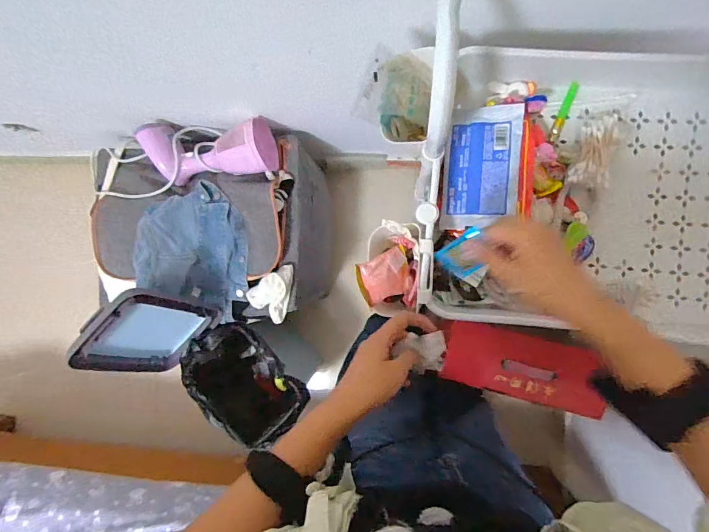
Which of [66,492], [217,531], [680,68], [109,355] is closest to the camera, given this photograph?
[217,531]

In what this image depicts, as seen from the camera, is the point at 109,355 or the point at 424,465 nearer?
the point at 424,465

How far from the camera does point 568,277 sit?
0.306 metres

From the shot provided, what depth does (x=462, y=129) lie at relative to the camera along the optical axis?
0.479 m

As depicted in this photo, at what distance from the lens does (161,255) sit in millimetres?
860

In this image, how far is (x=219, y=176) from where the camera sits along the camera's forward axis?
2.984 ft

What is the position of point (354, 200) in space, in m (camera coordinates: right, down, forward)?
(0.001, -0.212, 1.301)

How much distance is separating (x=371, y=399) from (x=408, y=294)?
14.7 cm

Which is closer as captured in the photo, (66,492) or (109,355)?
(109,355)

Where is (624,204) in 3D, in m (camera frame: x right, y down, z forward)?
(0.326, -0.074, 0.484)

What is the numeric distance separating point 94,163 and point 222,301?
0.538 metres

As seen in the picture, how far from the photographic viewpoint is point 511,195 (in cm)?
45.8

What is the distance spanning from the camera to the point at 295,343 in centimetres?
110.3

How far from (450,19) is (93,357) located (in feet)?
2.699

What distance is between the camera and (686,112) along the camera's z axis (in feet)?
1.532

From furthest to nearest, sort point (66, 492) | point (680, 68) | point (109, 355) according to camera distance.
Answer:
point (66, 492)
point (109, 355)
point (680, 68)

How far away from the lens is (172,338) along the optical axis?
0.918 m

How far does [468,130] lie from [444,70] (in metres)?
0.155

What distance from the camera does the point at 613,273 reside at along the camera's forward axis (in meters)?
0.482

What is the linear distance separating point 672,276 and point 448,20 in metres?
0.402

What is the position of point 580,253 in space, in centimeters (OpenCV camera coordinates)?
(27.1, -1.5, 48.1)

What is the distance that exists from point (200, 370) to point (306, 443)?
2.407 feet

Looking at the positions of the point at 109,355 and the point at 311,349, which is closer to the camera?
the point at 109,355
